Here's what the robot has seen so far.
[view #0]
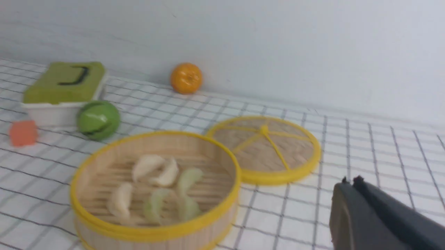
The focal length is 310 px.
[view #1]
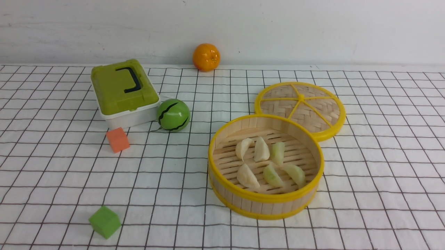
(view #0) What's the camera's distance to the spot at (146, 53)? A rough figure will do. 32 inches
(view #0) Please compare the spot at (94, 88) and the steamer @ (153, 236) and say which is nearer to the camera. The steamer @ (153, 236)
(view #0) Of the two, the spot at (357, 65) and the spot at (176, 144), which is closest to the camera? The spot at (176, 144)
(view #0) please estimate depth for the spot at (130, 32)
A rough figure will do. 31 inches
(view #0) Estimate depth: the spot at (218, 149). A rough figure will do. 20 inches
